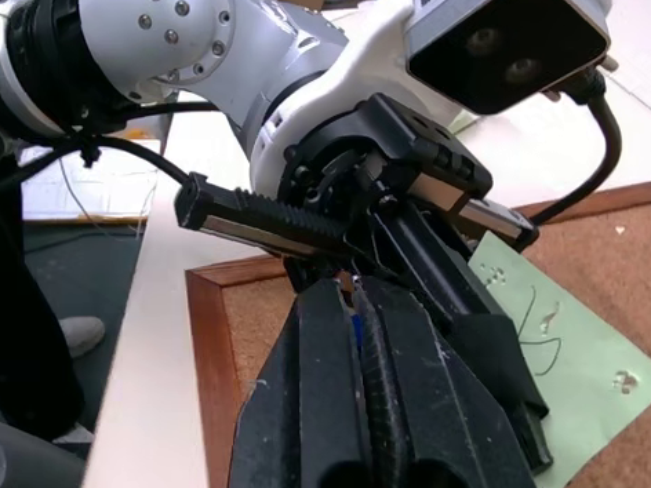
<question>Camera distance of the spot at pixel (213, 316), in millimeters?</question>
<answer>Approximately 261 millimeters.</answer>
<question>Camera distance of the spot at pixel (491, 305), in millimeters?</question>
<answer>Approximately 121 millimeters.</answer>
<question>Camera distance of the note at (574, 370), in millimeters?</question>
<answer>Approximately 115 millimeters.</answer>
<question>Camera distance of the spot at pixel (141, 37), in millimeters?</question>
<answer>Approximately 204 millimeters.</answer>
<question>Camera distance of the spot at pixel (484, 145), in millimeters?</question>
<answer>Approximately 394 millimeters.</answer>
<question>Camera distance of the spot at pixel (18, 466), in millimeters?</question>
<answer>Approximately 361 millimeters.</answer>
